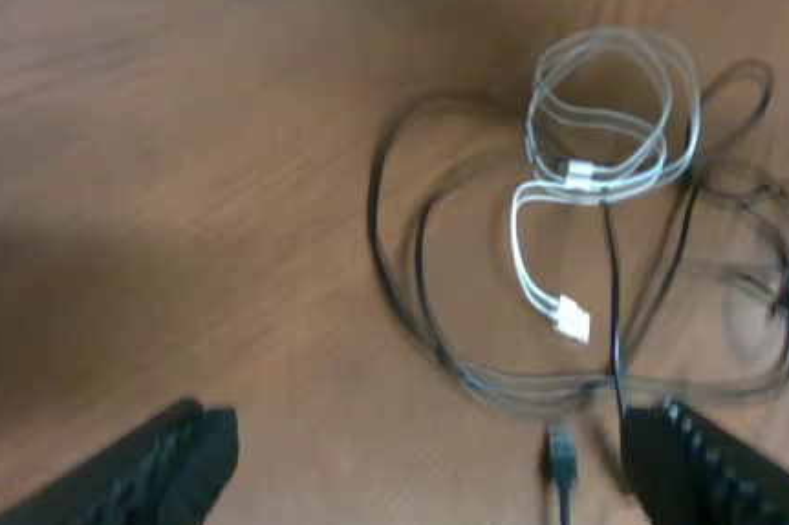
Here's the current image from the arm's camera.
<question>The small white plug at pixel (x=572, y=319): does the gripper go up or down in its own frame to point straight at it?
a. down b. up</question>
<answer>a. down</answer>
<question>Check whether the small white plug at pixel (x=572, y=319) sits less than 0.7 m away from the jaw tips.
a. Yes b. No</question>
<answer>a. Yes</answer>
